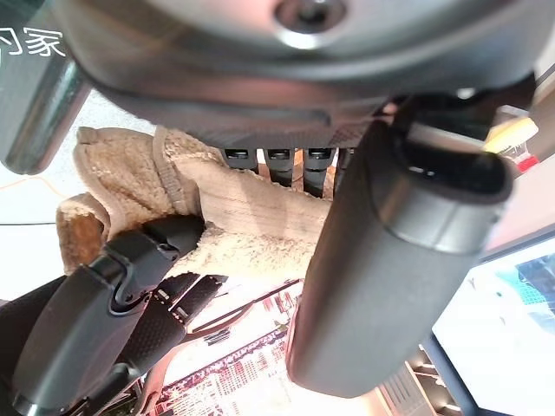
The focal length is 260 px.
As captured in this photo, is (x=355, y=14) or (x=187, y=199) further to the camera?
(x=187, y=199)

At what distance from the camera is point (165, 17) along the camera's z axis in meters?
0.046

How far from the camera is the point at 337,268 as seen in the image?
6.5 centimetres

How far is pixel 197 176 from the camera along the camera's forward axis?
0.123 meters

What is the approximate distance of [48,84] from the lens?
0.708 ft

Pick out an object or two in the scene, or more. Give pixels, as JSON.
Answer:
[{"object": "cloth", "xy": [251, 206]}]

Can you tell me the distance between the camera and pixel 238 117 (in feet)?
0.225

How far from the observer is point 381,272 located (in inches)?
2.28

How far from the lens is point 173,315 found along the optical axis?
197mm

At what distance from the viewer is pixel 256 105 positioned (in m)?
0.063

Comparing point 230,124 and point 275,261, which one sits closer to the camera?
point 230,124

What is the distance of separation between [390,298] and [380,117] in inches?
1.67

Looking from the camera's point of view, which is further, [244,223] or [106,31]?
[244,223]

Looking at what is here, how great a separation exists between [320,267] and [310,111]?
4.1cm

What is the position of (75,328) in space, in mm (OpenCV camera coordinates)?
(-96, 49, 117)

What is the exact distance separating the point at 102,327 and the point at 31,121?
0.765 feet

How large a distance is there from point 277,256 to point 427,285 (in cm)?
9.2

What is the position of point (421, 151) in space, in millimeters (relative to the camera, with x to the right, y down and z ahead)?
(26, -14, 53)
